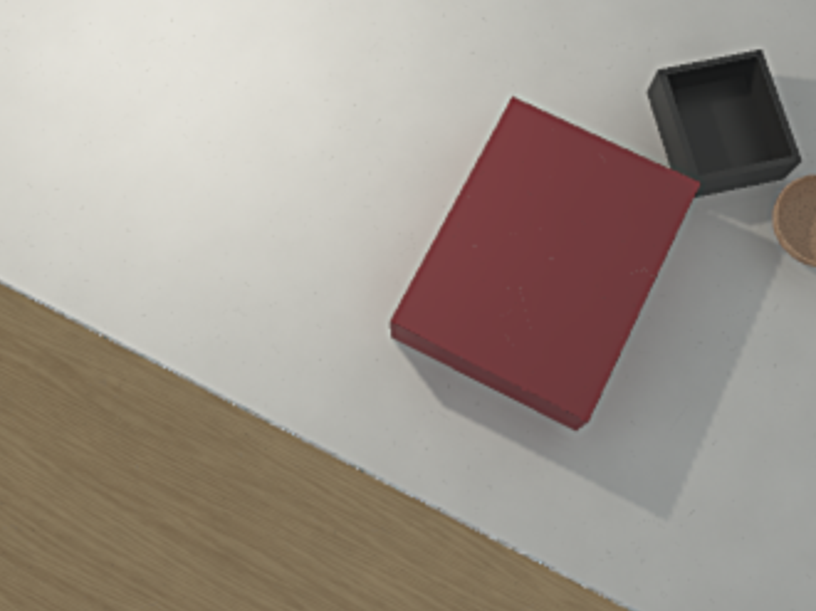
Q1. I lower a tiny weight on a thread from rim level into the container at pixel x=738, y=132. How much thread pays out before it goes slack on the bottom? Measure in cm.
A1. 4 cm

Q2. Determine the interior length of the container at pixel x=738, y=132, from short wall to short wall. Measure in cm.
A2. 11 cm

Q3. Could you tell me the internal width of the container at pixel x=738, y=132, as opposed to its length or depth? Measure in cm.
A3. 9 cm

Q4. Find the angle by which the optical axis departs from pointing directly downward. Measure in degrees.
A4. 16°

